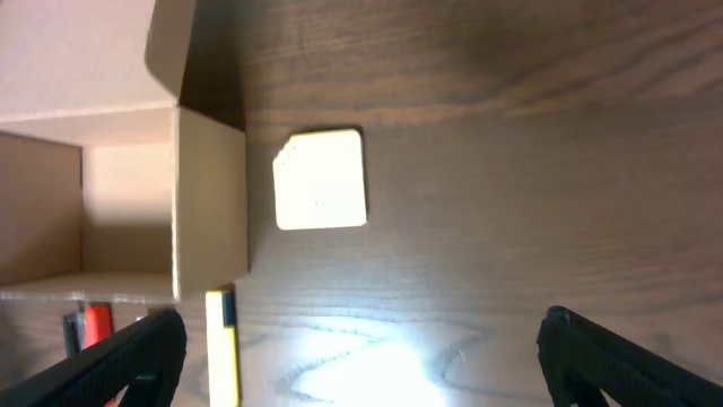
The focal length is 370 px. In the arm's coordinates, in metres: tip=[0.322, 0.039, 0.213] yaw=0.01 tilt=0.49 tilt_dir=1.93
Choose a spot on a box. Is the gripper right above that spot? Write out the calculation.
Box: at (124, 167)
Where the gripper would land: (407, 251)
Offset right in the image ≈ -0.282 m
Offset up in the image ≈ 0.078 m
Image right, in the arm's axes = (cos(yaw), sin(yaw)) = (cos(0.01), sin(0.01)) = (1.000, 0.010)
Image up, in the arm's axes = (-sin(yaw), cos(yaw)) = (-0.010, 1.000)
Move = offset right × image right + offset up × image up = -0.282 × (1.000, 0.010) + 0.078 × (-0.010, 1.000) = (-0.283, 0.075) m
Goal = tip + move = (0.322, 0.039) + (-0.283, 0.075) = (0.039, 0.114) m
Length of the move = √((-0.283)² + 0.075²) = 0.293 m
Lined up (within 0.02 m)? 0.293 ≥ 0.02, so no
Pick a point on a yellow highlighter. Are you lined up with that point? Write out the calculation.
Yellow highlighter: at (219, 299)
Where the gripper would land: (407, 251)
Offset right in the image ≈ -0.169 m
Offset up in the image ≈ -0.045 m
Image right, in the arm's axes = (cos(yaw), sin(yaw)) = (cos(0.01), sin(0.01)) = (1.000, 0.010)
Image up, in the arm's axes = (-sin(yaw), cos(yaw)) = (-0.010, 1.000)
Move = offset right × image right + offset up × image up = -0.169 × (1.000, 0.010) + (-0.045) × (-0.010, 1.000) = (-0.169, -0.047) m
Goal = tip + move = (0.322, 0.039) + (-0.169, -0.047) = (0.153, -0.008) m
Length of the move = √((-0.169)² + (-0.047)²) = 0.175 m
Lined up (within 0.02 m)? 0.175 ≥ 0.02, so no
